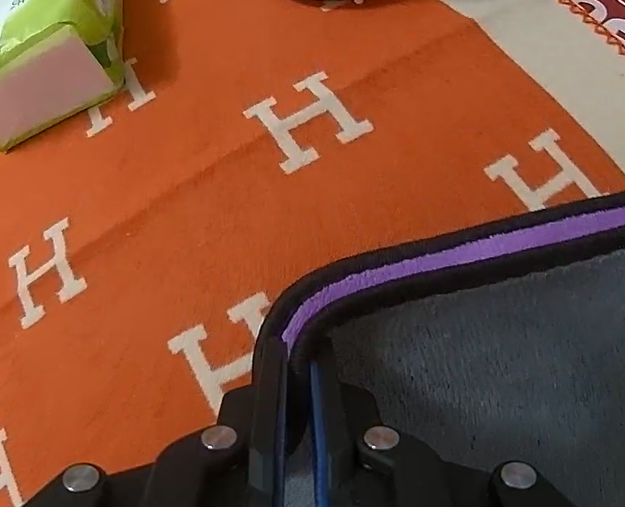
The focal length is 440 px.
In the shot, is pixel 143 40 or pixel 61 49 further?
pixel 143 40

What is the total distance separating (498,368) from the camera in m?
0.138

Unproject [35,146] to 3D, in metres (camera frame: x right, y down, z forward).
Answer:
(-0.167, -0.064, 0.225)

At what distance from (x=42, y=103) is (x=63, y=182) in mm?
52

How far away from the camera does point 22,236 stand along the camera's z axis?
7.97 inches

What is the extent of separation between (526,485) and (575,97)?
0.617 ft

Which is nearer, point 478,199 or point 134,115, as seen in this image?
point 478,199

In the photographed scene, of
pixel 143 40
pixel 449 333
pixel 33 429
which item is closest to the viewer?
pixel 449 333

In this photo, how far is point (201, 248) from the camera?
0.598ft

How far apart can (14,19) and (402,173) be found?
0.220m

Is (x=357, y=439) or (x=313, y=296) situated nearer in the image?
(x=357, y=439)

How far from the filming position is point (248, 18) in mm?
231

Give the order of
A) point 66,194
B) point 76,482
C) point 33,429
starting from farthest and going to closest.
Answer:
point 66,194, point 33,429, point 76,482

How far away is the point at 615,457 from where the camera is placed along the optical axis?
0.120 m

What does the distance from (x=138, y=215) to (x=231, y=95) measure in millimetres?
76

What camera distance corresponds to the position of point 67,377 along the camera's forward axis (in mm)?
171

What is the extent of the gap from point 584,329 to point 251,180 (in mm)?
148

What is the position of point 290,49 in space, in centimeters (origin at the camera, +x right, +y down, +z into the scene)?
(-1.1, -10.7, 21.5)

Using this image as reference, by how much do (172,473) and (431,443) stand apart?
94mm

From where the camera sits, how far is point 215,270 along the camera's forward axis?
0.178 meters

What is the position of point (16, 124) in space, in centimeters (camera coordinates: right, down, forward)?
(-17.6, -7.6, 21.3)

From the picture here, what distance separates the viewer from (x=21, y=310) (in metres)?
0.187

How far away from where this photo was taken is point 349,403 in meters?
0.097
